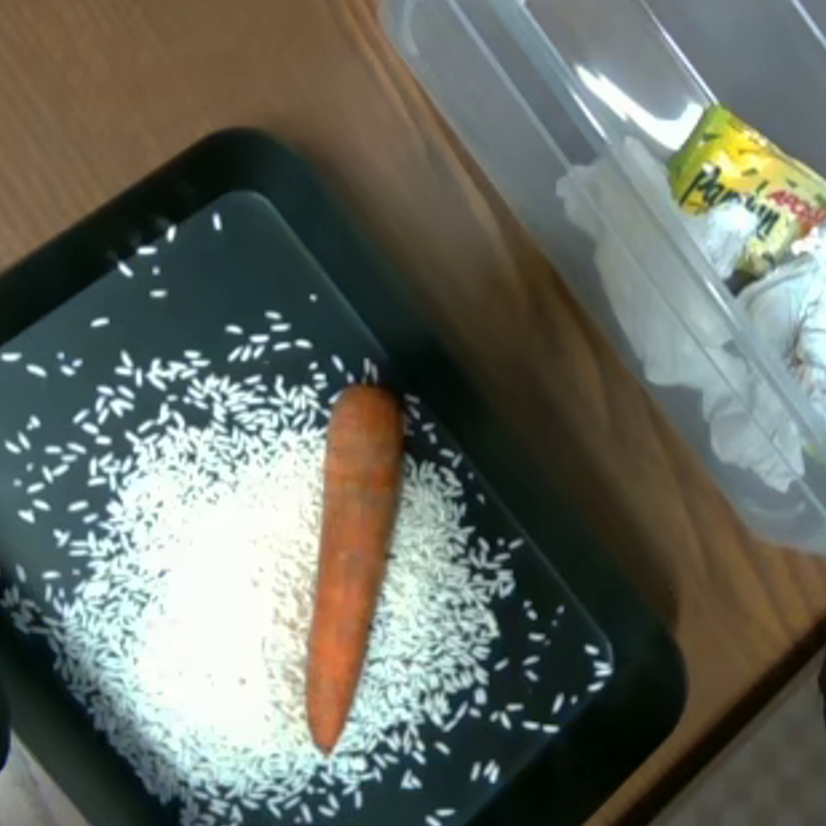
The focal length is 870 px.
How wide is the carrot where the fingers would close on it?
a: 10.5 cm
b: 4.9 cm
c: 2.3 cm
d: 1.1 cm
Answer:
c
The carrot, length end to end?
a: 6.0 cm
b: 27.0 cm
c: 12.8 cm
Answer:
c
